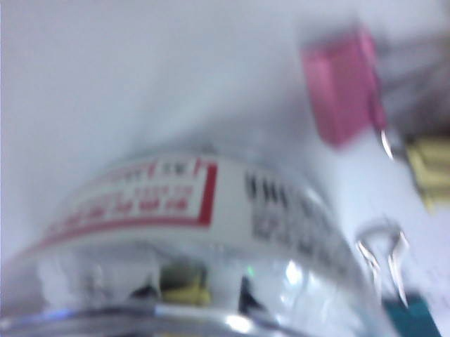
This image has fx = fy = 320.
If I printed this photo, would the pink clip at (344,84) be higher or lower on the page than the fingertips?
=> Higher.
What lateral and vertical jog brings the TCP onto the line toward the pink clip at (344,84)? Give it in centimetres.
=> Right: 3.7 cm / up: 5.8 cm.
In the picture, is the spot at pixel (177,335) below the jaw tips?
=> Yes.
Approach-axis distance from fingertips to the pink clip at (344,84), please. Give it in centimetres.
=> 1.6 cm.
